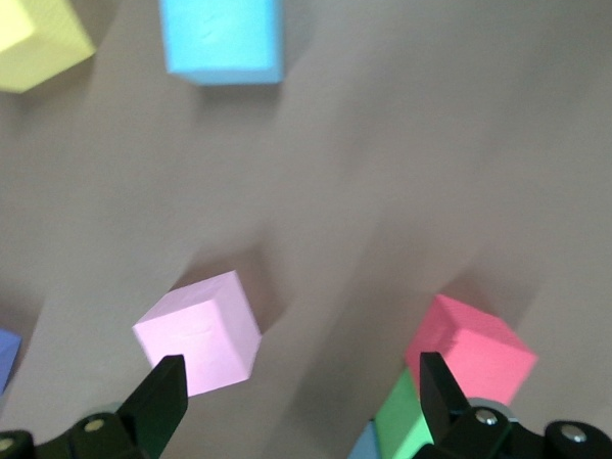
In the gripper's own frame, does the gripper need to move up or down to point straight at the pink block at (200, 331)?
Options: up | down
down
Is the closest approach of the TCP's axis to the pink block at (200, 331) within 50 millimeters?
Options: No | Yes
No
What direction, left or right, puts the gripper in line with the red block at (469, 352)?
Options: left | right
right
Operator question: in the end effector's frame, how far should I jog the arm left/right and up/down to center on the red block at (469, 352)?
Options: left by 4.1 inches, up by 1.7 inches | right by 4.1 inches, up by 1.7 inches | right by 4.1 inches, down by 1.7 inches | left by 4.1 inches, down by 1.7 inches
right by 4.1 inches, down by 1.7 inches
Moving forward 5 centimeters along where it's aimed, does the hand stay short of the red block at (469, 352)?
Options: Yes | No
Yes
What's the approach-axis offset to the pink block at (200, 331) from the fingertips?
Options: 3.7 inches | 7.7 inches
3.7 inches
